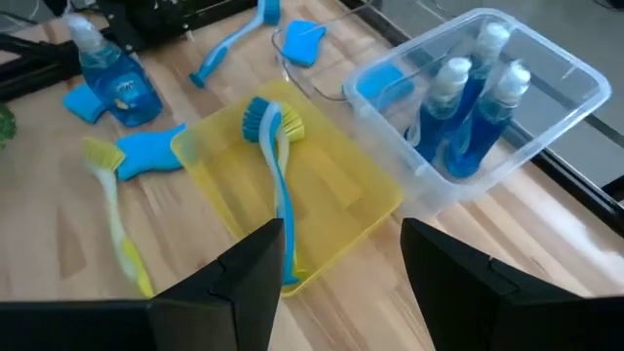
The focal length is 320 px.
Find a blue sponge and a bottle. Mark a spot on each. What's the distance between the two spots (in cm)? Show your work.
Blue sponge: pixel (299, 50), depth: about 57.3 cm
Bottle: pixel (115, 77), depth: about 42.7 cm
Difference in the image plane: about 26.0 cm
Depth difference = 57.3 - 42.7 = 14.6 cm
Straight-line distance = sqrt(difference in the image plane^2 + depth difference^2) = sqrt(26.0^2 + 14.6^2) = 29.8 cm
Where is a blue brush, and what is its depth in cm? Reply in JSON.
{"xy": [263, 131], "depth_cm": 42.9}
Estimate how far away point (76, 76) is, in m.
0.56
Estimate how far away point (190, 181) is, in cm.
45.2
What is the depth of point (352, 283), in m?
0.38
